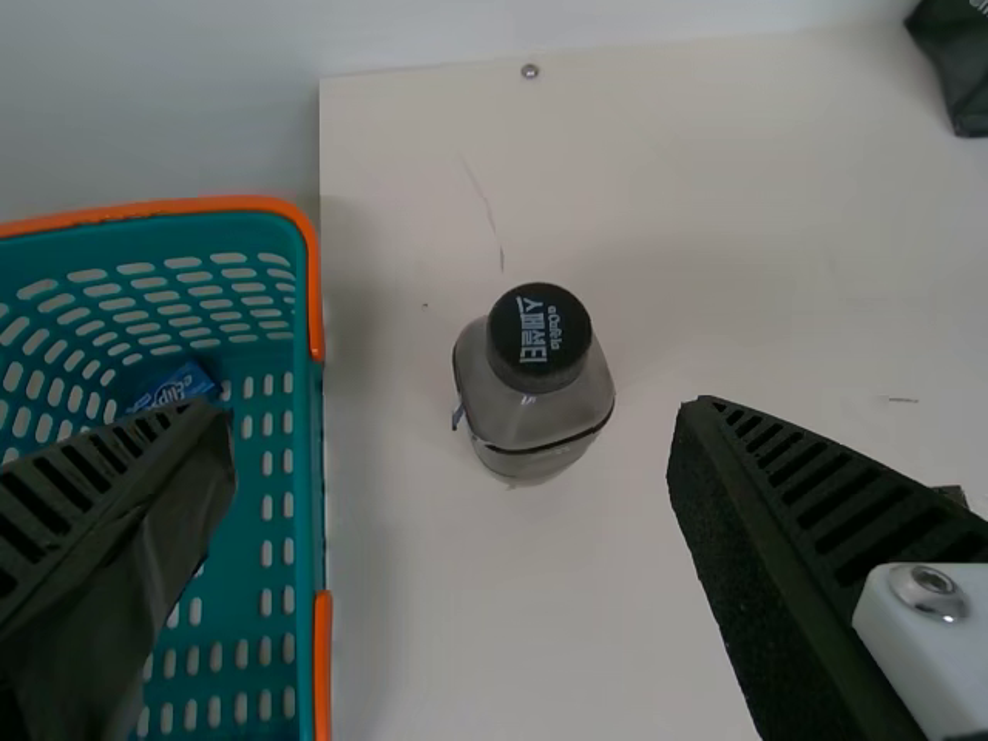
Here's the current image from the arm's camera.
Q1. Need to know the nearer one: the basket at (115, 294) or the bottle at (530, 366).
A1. From the camera's viewpoint, the closer of the basket at (115, 294) and the bottle at (530, 366) is the bottle.

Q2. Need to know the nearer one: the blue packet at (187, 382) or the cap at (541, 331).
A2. From the camera's viewpoint, the closer of the blue packet at (187, 382) and the cap at (541, 331) is the cap.

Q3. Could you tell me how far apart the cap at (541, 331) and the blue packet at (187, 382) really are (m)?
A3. The distance from the cap at (541, 331) to the blue packet at (187, 382) is 0.413 meters.

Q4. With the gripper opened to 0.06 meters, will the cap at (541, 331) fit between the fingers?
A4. yes

